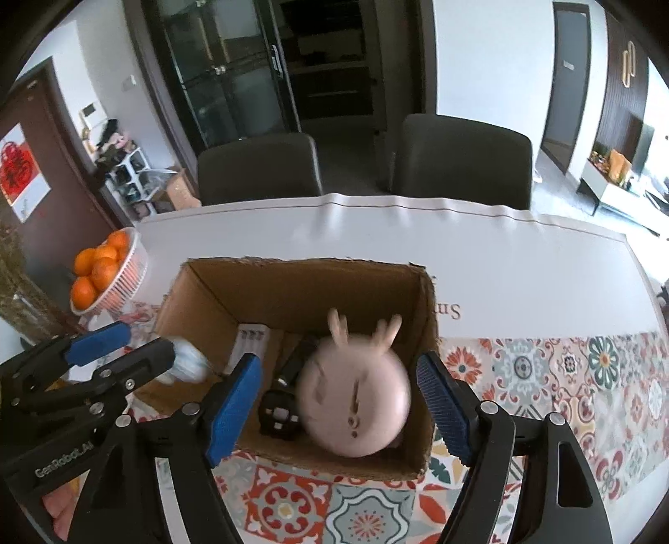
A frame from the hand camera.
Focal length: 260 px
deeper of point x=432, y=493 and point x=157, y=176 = Point x=157, y=176.
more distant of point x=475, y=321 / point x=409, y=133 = Point x=409, y=133.
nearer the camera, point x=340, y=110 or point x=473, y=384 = Point x=473, y=384.
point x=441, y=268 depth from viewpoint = 37.2 cm.
